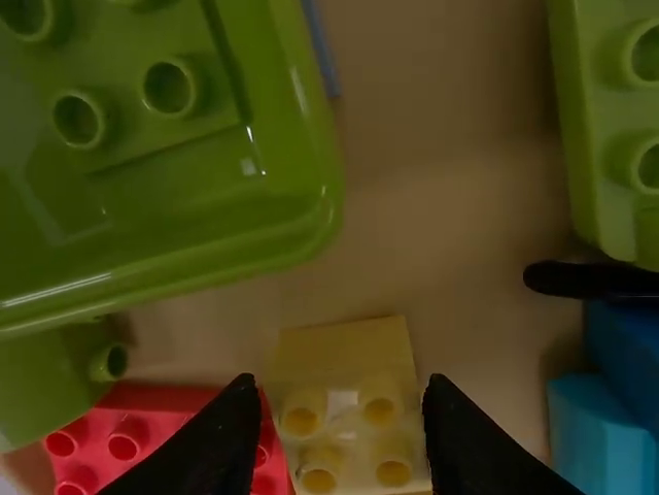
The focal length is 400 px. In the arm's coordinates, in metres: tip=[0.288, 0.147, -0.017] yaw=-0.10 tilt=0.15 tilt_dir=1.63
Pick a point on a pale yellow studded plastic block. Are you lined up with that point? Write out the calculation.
Pale yellow studded plastic block: pixel (345, 352)
Going straight down, the gripper lands at: (340, 397)
Error right in the picture ≈ 0.002 m
Error up in the picture ≈ 0.014 m
Picture right, in the arm's axes = (cos(yaw), sin(yaw)) = (cos(-0.10), sin(-0.10)) = (0.995, -0.100)
Picture up, in the arm's axes = (-sin(yaw), cos(yaw)) = (0.100, 0.995)
Move = error right × picture right + error up × picture up = 0.002 × (0.995, -0.100) + 0.014 × (0.100, 0.995) = (0.003, 0.014) m
Goal = tip + move = (0.288, 0.147) + (0.003, 0.014) = (0.291, 0.161) m
Length of the move = √(0.003² + 0.014²) = 0.014 m
Lined up (within 0.02 m)? 0.014 < 0.02, so yes
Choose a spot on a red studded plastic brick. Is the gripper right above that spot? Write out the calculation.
Red studded plastic brick: pixel (140, 411)
Going straight down, the gripper lands at: (340, 397)
Error right in the picture ≈ -0.049 m
Error up in the picture ≈ -0.006 m
Picture right, in the arm's axes = (cos(yaw), sin(yaw)) = (cos(-0.10), sin(-0.10)) = (0.995, -0.100)
Picture up, in the arm's axes = (-sin(yaw), cos(yaw)) = (0.100, 0.995)
Move = error right × picture right + error up × picture up = -0.049 × (0.995, -0.100) + (-0.006) × (0.100, 0.995) = (-0.049, -0.001) m
Goal = tip + move = (0.288, 0.147) + (-0.049, -0.001) = (0.239, 0.146) m
Length of the move = √((-0.049)² + (-0.001)²) = 0.049 m
Lined up (within 0.02 m)? 0.049 ≥ 0.02, so no
